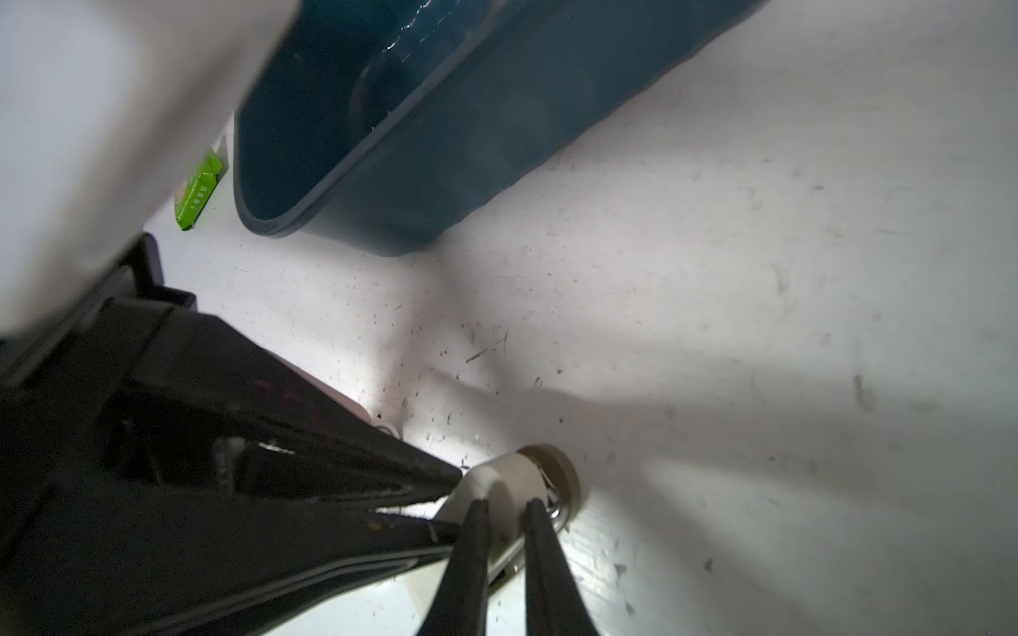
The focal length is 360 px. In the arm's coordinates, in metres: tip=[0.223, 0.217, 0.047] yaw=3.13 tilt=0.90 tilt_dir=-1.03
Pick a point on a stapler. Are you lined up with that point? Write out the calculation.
Stapler: pixel (506, 474)
Going straight down, the gripper lands at: (503, 516)
Error right in the picture ≈ 0.000 m
Error up in the picture ≈ 0.009 m
Picture right, in the arm's axes = (cos(yaw), sin(yaw)) = (cos(3.13), sin(3.13)) = (-1.000, 0.012)
Picture up, in the arm's axes = (-sin(yaw), cos(yaw)) = (-0.012, -1.000)
Move = error right × picture right + error up × picture up = 0.000 × (-1.000, 0.012) + 0.009 × (-0.012, -1.000) = (0.000, -0.009) m
Goal = tip + move = (0.223, 0.217) + (0.000, -0.009) = (0.223, 0.208) m
Distance to move = √(0.000² + (-0.009)²) = 0.009 m
Lined up (within 0.02 m)? 0.009 < 0.02, so yes
